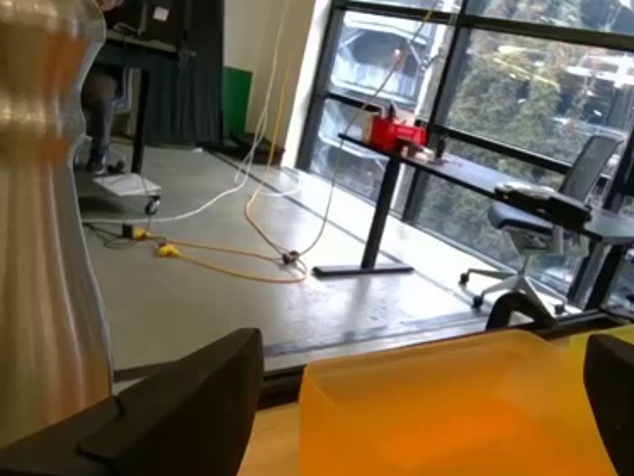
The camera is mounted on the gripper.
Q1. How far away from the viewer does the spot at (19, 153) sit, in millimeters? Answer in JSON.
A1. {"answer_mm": 145}

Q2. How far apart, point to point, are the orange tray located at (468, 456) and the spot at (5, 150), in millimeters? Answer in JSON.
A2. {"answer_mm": 369}

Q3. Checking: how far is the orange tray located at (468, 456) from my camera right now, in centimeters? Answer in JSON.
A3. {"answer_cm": 39.9}

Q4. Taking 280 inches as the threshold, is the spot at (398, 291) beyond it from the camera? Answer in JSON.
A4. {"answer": false}

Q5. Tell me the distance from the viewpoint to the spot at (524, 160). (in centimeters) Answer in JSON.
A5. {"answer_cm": 365.7}

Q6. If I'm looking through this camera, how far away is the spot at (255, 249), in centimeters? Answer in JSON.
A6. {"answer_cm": 313.1}

